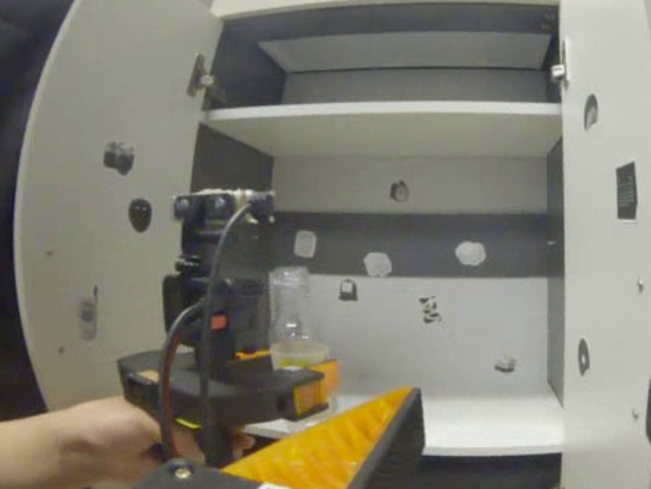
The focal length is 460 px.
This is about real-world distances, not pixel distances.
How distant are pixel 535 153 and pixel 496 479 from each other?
68.7 centimetres

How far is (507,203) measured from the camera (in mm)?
696

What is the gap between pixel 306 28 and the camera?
583 millimetres

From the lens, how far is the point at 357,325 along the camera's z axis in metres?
0.79

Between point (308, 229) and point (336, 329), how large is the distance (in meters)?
0.20

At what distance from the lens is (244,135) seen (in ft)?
2.13

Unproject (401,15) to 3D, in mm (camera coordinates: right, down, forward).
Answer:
(74, -338, 515)

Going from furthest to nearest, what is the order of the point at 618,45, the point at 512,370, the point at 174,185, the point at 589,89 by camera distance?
the point at 512,370 → the point at 174,185 → the point at 589,89 → the point at 618,45

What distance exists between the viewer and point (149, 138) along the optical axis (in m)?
0.47

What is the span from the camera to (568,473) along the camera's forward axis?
1.272 feet

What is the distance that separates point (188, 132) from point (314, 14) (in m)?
0.24

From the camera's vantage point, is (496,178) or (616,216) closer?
(616,216)

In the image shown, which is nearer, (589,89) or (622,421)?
(622,421)

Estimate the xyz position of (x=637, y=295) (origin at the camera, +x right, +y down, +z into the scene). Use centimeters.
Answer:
(17.9, 3.9, 21.3)

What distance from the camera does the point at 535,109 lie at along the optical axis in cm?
43.1

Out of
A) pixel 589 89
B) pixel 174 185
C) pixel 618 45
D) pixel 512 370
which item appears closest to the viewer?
pixel 618 45

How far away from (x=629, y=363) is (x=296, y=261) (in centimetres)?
63.7

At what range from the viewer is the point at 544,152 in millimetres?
622

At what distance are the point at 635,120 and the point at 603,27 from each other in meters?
0.12

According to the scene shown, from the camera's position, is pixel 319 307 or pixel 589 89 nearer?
pixel 589 89

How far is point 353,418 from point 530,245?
0.65 m

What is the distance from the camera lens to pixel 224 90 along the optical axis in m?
0.60

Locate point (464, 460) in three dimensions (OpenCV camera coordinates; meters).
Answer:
(0.230, 0.506, 0.787)
